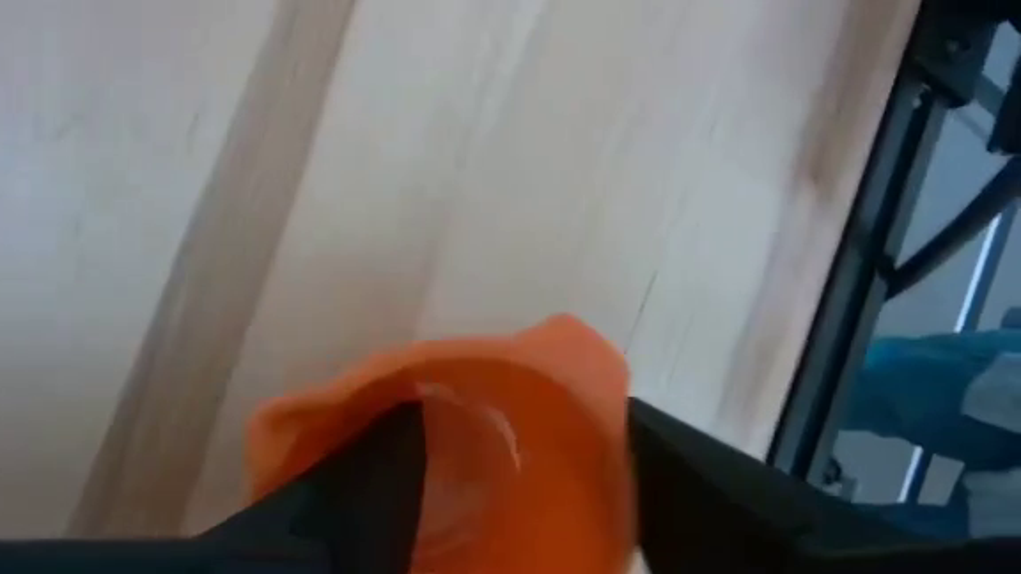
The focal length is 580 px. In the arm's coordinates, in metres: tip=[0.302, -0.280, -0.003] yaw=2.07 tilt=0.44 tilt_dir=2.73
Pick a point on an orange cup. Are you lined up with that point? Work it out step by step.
Orange cup: at (506, 399)
Where the gripper would land: (512, 424)
Gap right in the picture ~ -0.005 m
Gap up in the picture ~ 0.007 m
Picture right, in the arm's axes = (cos(yaw), sin(yaw)) = (cos(2.07), sin(2.07)) = (-0.479, 0.878)
Picture up, in the arm's axes = (-sin(yaw), cos(yaw)) = (-0.878, -0.479)
Move = gap right * picture right + gap up * picture up = -0.005 * (-0.479, 0.878) + 0.007 * (-0.878, -0.479) = (-0.004, -0.008) m
Goal = tip + move = (0.302, -0.280) + (-0.004, -0.008) = (0.298, -0.288) m
Distance to move = sqrt((-0.004)**2 + (-0.008)**2) = 0.009 m
Lined up (within 0.02 m)? 0.009 < 0.02, so yes
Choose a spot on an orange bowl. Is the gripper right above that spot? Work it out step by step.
Orange bowl: at (598, 417)
Where the gripper would land: (512, 424)
Gap right in the picture ~ 0.005 m
Gap up in the picture ~ 0.005 m
Picture right, in the arm's axes = (cos(yaw), sin(yaw)) = (cos(2.07), sin(2.07)) = (-0.479, 0.878)
Picture up, in the arm's axes = (-sin(yaw), cos(yaw)) = (-0.878, -0.479)
Move = gap right * picture right + gap up * picture up = 0.005 * (-0.479, 0.878) + 0.005 * (-0.878, -0.479) = (-0.007, 0.002) m
Goal = tip + move = (0.302, -0.280) + (-0.007, 0.002) = (0.295, -0.278) m
Distance to move = sqrt((-0.007)**2 + 0.002**2) = 0.007 m
Lined up (within 0.02 m)? 0.007 < 0.02, so yes
